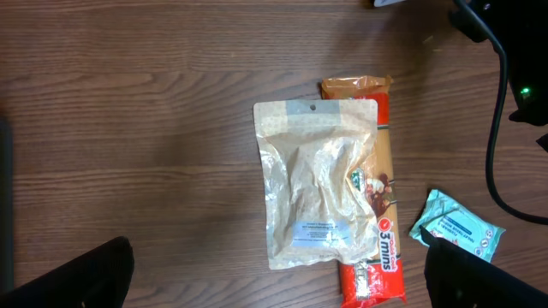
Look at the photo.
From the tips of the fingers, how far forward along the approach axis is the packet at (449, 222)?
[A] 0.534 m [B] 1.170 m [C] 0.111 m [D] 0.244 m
[D] 0.244 m
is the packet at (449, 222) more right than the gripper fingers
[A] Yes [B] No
[A] Yes
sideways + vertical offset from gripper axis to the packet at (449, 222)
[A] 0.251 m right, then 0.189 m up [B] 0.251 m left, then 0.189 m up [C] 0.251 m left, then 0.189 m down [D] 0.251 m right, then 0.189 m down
[D] 0.251 m right, then 0.189 m down
